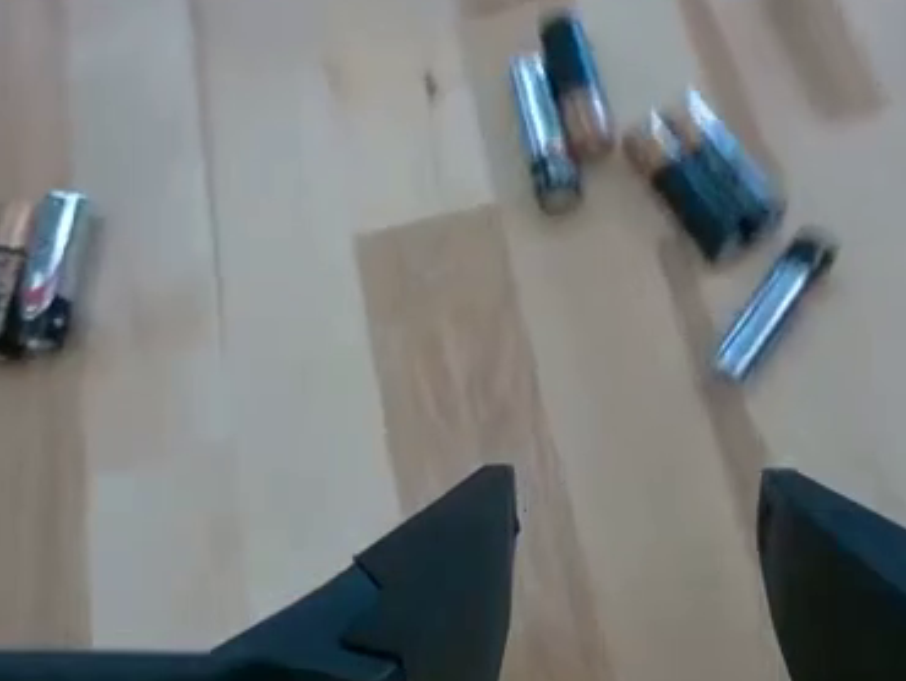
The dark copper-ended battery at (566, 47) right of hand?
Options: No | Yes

No

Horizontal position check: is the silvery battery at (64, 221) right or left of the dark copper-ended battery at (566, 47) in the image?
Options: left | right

left

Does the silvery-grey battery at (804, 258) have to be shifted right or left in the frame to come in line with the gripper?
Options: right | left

left

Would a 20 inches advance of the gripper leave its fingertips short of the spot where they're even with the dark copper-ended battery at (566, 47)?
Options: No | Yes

No

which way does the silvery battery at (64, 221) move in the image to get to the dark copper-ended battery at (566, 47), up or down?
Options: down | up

up

